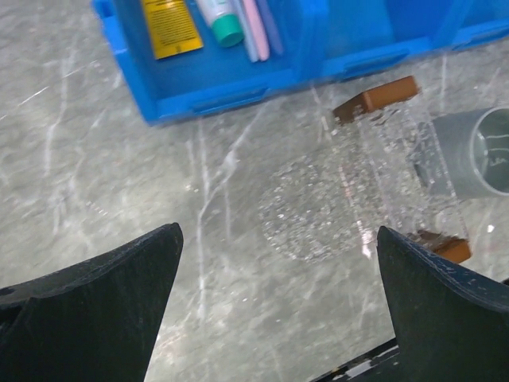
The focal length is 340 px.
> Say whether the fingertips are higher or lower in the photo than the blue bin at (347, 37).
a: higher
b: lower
b: lower
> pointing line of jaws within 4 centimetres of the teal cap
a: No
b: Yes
a: No
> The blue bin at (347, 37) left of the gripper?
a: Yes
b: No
b: No
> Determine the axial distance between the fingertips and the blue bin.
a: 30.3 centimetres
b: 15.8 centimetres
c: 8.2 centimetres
a: 30.3 centimetres
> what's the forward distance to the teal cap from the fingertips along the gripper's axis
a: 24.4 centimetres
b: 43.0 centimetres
a: 24.4 centimetres
